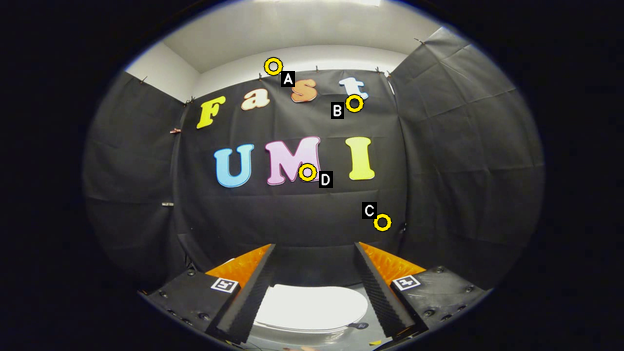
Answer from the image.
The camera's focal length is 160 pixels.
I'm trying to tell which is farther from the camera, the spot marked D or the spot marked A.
The spot marked A
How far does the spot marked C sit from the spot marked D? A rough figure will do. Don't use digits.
Sixty centimetres
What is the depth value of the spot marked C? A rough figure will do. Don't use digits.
Ninety-three centimetres
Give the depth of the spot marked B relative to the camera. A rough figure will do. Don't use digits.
One hundred two centimetres
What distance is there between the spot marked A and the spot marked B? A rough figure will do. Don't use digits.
Ninety-six centimetres
